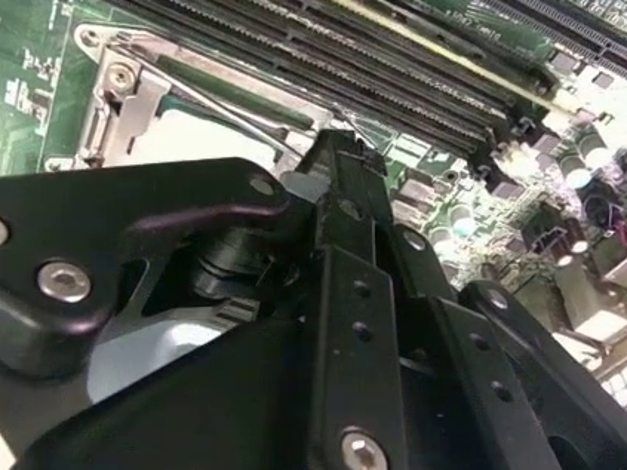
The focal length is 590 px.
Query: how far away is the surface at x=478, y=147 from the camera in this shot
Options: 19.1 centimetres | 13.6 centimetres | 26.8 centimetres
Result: 19.1 centimetres
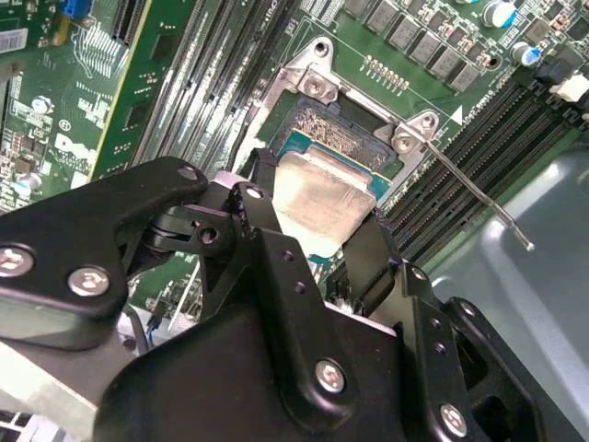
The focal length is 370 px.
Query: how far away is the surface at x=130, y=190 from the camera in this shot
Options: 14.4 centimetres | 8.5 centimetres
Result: 8.5 centimetres
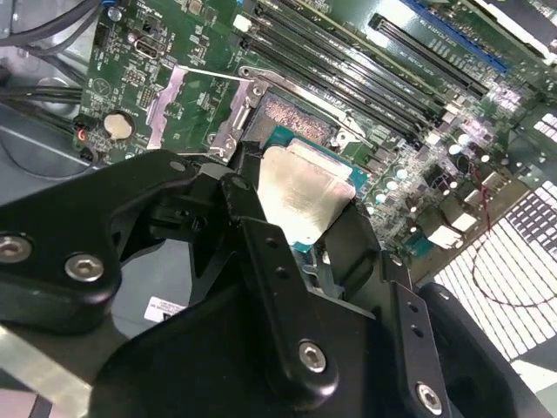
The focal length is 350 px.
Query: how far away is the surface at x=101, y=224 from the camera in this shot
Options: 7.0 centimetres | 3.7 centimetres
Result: 7.0 centimetres
